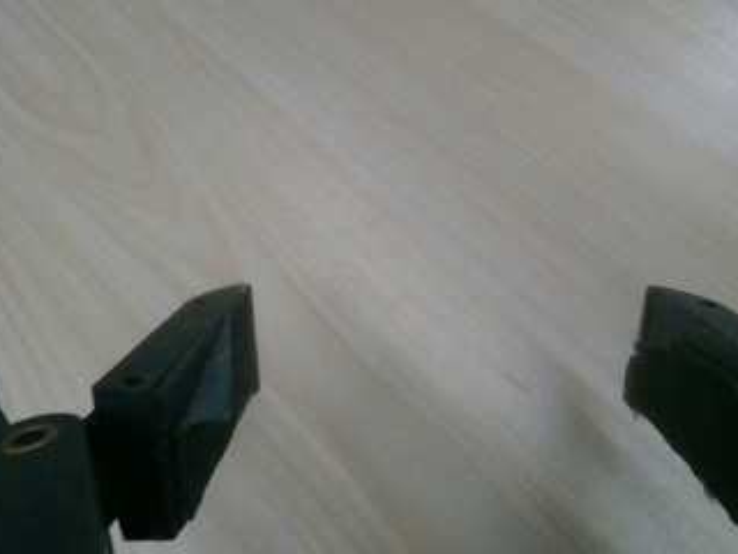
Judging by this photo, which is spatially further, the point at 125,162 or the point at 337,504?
the point at 125,162

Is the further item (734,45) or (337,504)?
(734,45)

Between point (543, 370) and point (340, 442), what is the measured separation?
0.174ft

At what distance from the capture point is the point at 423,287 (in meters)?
0.135

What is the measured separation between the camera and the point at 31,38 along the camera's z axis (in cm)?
19.1

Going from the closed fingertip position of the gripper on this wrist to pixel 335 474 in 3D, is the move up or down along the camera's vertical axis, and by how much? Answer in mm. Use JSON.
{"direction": "down", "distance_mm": 40}

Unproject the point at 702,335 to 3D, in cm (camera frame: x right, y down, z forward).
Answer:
(5.2, 0.9, 7.4)

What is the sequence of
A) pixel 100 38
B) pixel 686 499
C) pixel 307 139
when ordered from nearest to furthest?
pixel 686 499 → pixel 307 139 → pixel 100 38

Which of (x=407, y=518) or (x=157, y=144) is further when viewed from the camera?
(x=157, y=144)

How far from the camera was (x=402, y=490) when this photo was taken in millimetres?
115

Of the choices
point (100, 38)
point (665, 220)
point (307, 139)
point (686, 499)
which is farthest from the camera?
point (100, 38)

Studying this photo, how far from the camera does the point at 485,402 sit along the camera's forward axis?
4.77 inches

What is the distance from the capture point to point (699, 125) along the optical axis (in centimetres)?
14.9

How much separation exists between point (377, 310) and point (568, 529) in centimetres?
6.8

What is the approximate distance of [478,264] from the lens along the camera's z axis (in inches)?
5.36

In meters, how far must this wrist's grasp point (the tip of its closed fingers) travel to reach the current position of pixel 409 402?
0.027

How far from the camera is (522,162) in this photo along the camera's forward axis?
149 mm

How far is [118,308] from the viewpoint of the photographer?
140 mm

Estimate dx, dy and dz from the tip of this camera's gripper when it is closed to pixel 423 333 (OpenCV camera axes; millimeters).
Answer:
(-1, 8, 18)

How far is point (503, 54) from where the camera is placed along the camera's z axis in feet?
0.550

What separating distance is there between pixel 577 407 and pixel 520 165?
0.072m

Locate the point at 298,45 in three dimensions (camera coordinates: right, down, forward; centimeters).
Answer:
(-2.4, -8.1, 17.7)

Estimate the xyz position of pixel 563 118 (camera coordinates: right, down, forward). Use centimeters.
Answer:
(6.2, -5.0, 15.5)

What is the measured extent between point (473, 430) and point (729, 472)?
57mm

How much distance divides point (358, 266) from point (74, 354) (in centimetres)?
7.8

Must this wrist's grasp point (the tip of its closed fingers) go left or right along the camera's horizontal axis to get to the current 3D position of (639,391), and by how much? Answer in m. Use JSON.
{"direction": "right", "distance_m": 0.034}

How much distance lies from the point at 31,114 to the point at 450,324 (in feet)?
0.517
